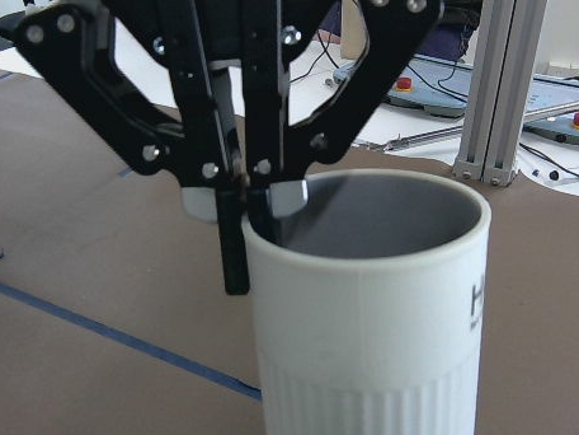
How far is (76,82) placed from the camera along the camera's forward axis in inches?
6.91

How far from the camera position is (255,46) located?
0.543 ft

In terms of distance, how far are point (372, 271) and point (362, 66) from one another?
2.33 inches

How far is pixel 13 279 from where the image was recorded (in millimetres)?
555

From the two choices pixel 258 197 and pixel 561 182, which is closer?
pixel 258 197

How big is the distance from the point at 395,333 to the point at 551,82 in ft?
3.685

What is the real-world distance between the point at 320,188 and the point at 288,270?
0.063 metres

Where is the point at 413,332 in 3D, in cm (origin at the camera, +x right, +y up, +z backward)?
(3.8, -3.5, -17.9)

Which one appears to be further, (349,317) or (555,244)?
(555,244)

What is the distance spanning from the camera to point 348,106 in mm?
170

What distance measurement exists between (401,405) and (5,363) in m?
0.387

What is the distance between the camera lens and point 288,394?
20.3 centimetres

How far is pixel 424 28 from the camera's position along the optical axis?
0.519ft

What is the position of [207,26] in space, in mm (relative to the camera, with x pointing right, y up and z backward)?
(-23, 55, -166)

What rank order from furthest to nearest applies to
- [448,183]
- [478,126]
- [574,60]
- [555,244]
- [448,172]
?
[574,60], [448,172], [478,126], [555,244], [448,183]

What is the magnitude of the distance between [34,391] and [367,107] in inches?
15.11

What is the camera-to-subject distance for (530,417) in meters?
0.419

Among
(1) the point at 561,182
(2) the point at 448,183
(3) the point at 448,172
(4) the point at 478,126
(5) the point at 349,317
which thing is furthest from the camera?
(1) the point at 561,182

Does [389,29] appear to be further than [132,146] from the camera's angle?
No

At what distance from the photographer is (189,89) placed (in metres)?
0.174

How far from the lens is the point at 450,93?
1093 millimetres

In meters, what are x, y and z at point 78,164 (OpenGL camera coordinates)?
(-0.263, 0.066, -0.738)

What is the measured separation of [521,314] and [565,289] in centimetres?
6.0
